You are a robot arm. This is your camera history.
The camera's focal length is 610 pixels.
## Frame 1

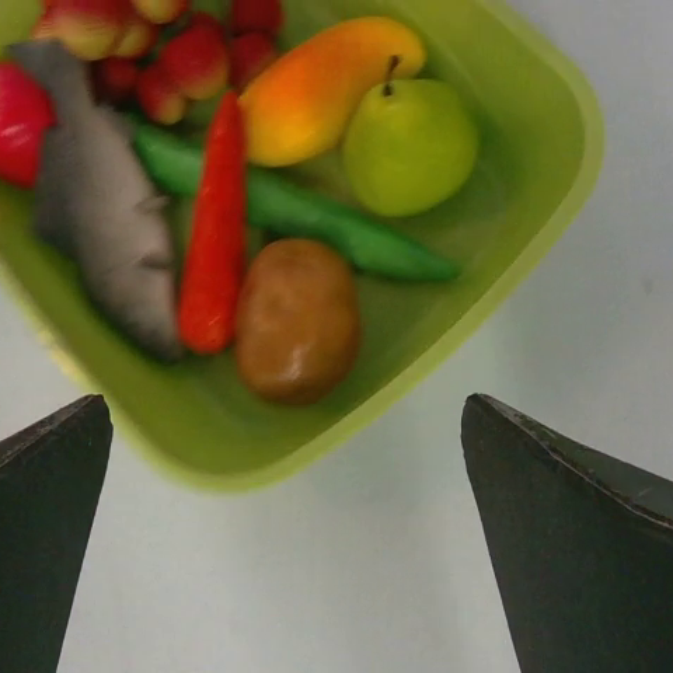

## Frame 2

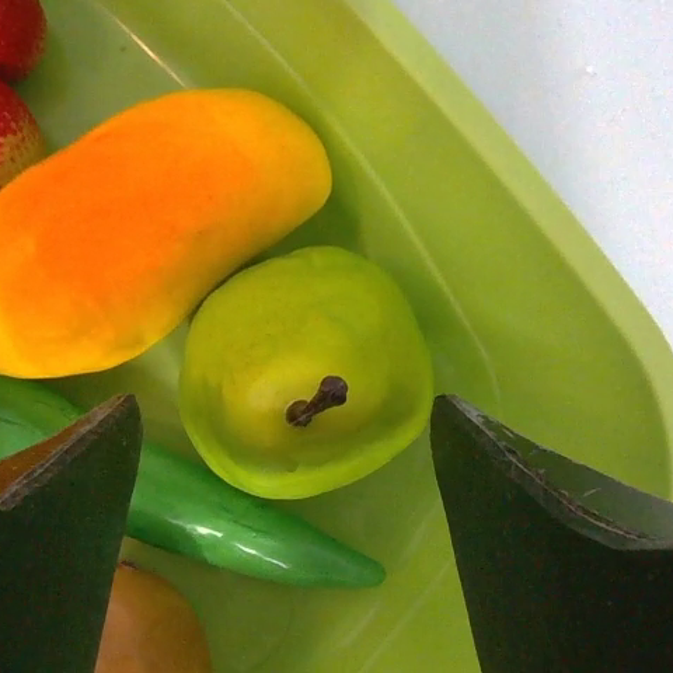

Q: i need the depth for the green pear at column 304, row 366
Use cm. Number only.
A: 15
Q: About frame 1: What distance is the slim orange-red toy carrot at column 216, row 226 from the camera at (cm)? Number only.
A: 34
